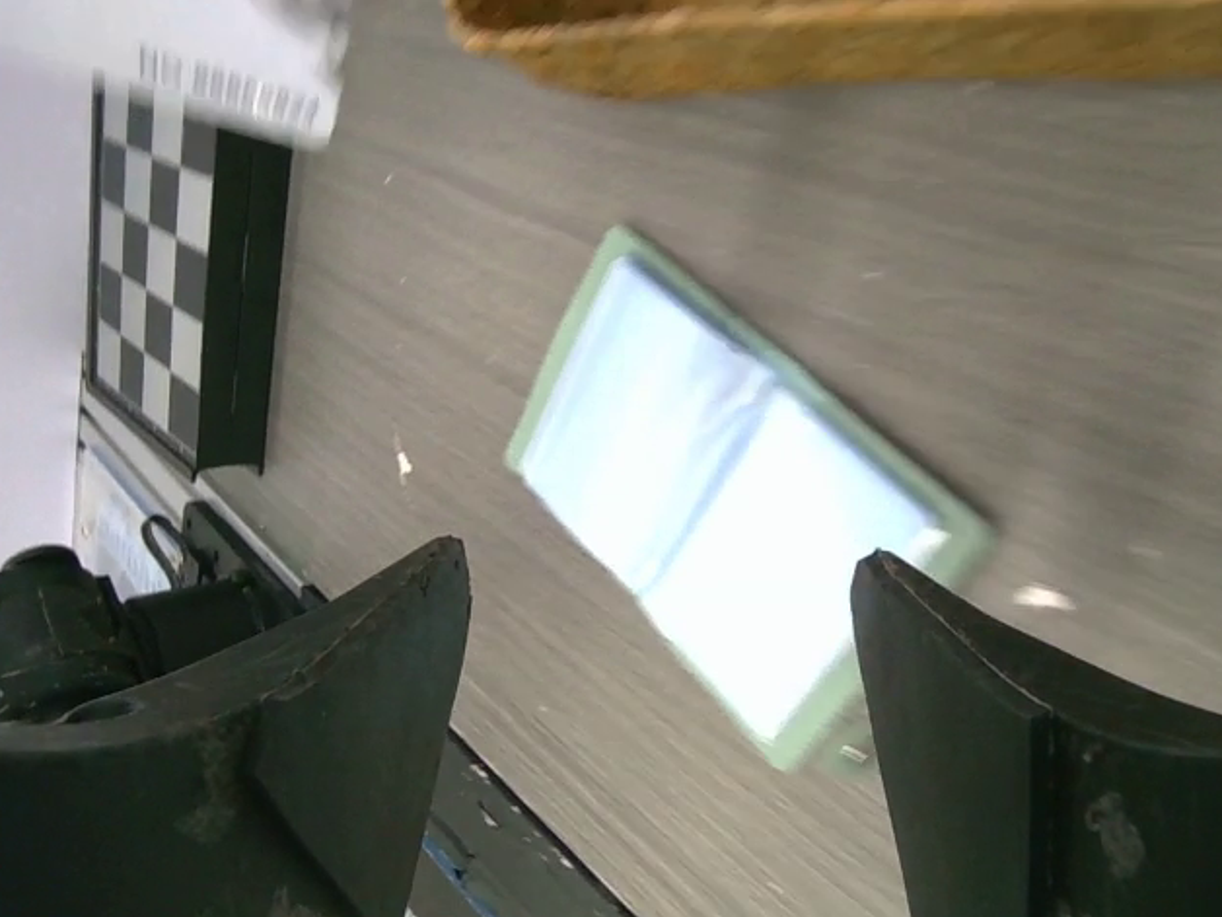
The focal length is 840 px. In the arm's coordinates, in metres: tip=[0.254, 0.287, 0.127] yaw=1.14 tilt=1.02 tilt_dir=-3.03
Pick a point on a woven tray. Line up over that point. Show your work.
Woven tray: at (617, 45)
Spot straight below the gripper: (914, 508)
Error right in the image ≈ -0.060 m
Error up in the image ≈ 0.122 m
Image right, in the arm's axes = (cos(yaw), sin(yaw)) = (cos(1.14), sin(1.14)) = (0.418, 0.909)
Image up, in the arm's axes = (-sin(yaw), cos(yaw)) = (-0.909, 0.418)
Move = error right × image right + error up × image up = -0.060 × (0.418, 0.909) + 0.122 × (-0.909, 0.418) = (-0.136, -0.004) m
Target = tip + move = (0.254, 0.287) + (-0.136, -0.004) = (0.118, 0.283) m
Distance to move = √((-0.136)² + (-0.004)²) = 0.136 m
Lined up to begin with (within 0.02 m)? 0.136 ≥ 0.02, so no
